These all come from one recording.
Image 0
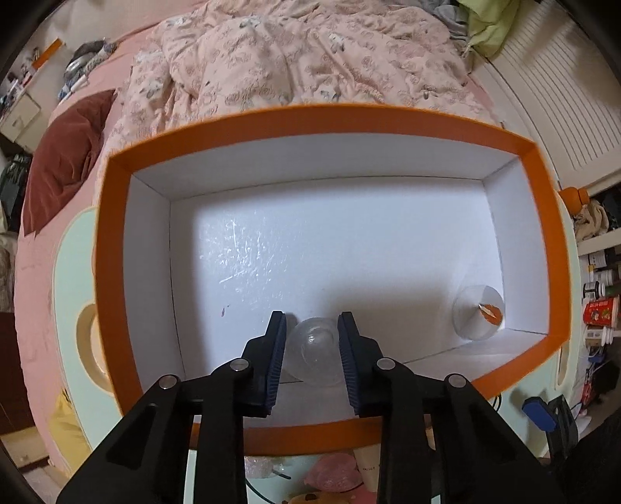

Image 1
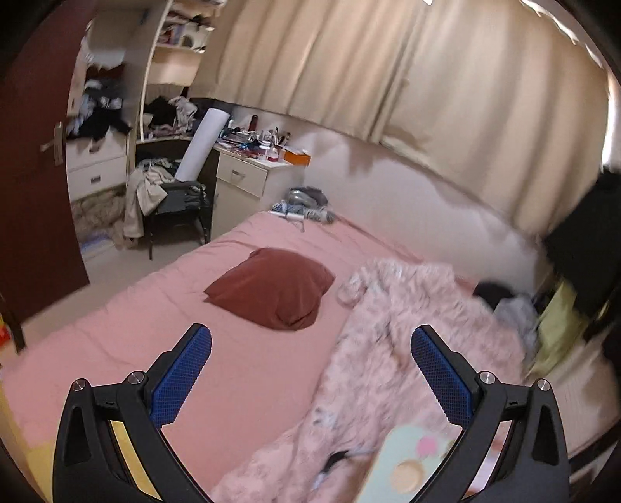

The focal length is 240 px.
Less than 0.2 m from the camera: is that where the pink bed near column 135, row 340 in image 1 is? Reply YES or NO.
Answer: NO
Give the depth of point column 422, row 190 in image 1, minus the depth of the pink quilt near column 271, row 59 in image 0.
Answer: 0.972 m
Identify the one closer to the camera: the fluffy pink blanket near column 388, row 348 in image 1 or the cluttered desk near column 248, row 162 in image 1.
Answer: The fluffy pink blanket
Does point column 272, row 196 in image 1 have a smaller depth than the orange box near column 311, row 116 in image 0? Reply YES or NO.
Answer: NO
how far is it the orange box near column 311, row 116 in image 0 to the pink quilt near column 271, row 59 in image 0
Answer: Around 0.381 m
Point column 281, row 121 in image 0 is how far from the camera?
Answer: Around 0.087 m
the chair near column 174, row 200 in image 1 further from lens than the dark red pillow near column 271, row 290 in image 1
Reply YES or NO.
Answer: YES
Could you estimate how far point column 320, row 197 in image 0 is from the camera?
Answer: Around 0.141 m
